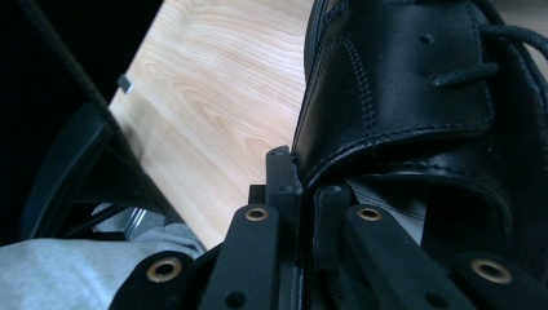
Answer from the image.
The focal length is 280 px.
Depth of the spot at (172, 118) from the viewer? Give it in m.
0.401 m
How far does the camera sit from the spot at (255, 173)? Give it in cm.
30.1 cm
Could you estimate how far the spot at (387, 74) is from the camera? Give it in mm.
87 mm
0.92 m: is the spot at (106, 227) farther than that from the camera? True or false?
True
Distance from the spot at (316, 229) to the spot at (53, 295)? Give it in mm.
314 mm
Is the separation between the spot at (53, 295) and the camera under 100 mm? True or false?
False
